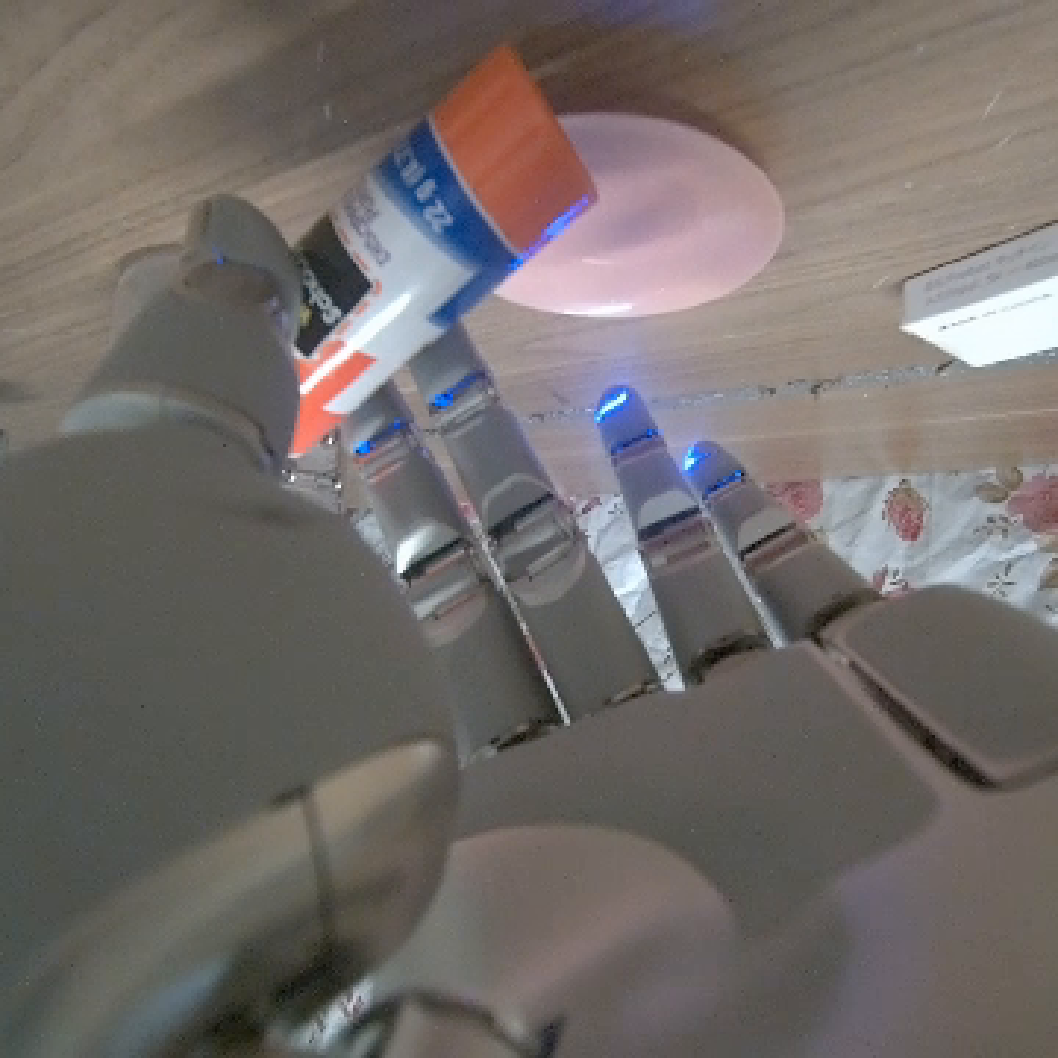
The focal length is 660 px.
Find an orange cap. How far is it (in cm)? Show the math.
Pixel: (495, 121)
Endpoints: (465, 179), (558, 121)
Span in pixels = √((558 − 465)² + (179 − 121)²) = 110 px
Real span ≈ 1.8 cm
Depth = focal length × real span / span in pixels = 660 × 1.8 / 110 = 10.8 cm
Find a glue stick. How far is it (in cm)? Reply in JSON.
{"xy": [477, 192], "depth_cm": 11.3}
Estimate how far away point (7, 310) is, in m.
0.266
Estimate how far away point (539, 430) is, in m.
0.433
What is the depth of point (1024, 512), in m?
0.514
